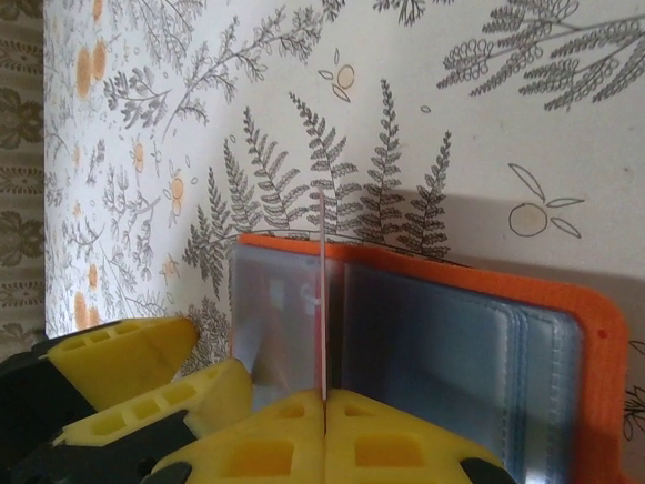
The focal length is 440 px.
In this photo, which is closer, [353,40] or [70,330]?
[353,40]

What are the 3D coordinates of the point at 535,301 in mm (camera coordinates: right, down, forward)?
(47, 13, 96)

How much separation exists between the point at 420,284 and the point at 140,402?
99 mm

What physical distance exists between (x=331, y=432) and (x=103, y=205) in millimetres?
303

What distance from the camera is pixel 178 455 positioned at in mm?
66

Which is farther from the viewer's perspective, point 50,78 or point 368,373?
point 50,78

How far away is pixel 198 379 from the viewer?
152 millimetres

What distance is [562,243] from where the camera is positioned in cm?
9.5

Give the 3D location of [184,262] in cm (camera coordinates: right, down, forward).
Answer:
(-7.2, 1.1, 22.7)

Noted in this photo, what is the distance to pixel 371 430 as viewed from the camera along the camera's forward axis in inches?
2.83

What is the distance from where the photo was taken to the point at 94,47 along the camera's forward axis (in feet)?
1.05

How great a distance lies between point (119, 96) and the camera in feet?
0.94

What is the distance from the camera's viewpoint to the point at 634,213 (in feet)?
0.28

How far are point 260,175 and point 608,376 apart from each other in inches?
5.22

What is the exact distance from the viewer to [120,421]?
0.442ft

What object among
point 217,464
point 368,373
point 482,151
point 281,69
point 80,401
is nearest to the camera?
point 217,464

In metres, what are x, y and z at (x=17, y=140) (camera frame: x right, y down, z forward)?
(-0.361, -0.120, 0.506)

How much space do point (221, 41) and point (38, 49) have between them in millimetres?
447

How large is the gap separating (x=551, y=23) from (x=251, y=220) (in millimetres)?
123

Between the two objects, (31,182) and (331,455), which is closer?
(331,455)

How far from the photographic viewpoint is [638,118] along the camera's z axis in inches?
3.30

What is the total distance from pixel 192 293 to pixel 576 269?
0.586ft

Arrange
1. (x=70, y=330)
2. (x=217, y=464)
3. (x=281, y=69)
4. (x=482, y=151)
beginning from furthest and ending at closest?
(x=70, y=330) → (x=281, y=69) → (x=482, y=151) → (x=217, y=464)
